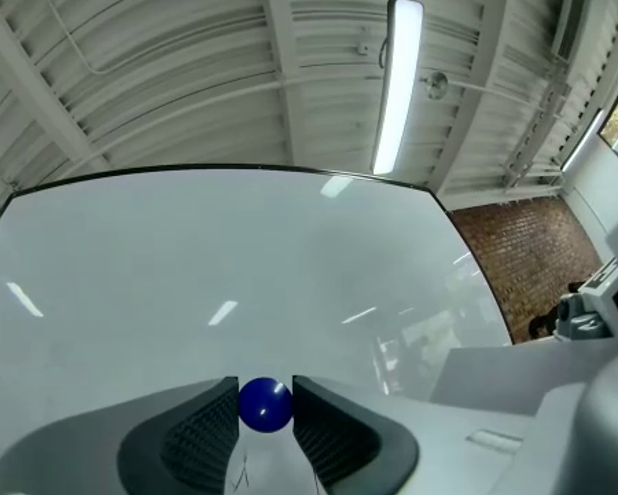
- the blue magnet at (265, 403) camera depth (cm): 8.1
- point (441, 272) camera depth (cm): 42.0
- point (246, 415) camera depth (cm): 7.8
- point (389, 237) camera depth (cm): 42.9
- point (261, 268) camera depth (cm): 29.0
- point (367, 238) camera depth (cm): 40.4
